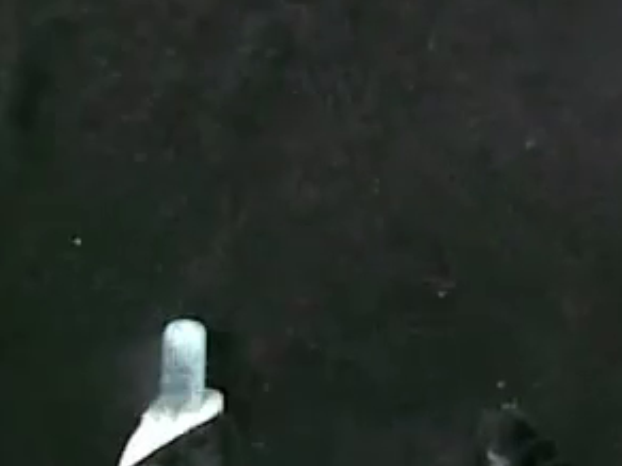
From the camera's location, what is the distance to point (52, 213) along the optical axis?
12.7cm

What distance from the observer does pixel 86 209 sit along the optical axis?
0.417ft

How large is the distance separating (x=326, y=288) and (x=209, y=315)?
0.054 feet

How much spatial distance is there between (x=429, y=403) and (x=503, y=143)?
0.121 ft

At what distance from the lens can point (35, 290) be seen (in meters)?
0.130

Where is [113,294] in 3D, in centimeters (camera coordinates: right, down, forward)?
(-2.6, 0.8, 13.0)

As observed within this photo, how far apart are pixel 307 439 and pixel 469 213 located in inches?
1.53

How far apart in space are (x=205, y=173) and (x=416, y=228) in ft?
0.093

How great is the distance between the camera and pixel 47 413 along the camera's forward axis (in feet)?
0.440

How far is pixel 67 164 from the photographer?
4.96 inches

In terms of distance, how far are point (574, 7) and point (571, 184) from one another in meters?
0.021

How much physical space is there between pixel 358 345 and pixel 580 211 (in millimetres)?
34

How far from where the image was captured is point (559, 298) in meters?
0.127

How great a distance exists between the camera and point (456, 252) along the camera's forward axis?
0.414 ft

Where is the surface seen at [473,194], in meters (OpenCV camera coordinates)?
(0.021, -0.005, 0.125)

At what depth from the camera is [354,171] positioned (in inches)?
4.90

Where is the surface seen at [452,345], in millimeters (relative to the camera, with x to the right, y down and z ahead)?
(19, 15, 129)

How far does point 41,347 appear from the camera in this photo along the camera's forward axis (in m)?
0.132
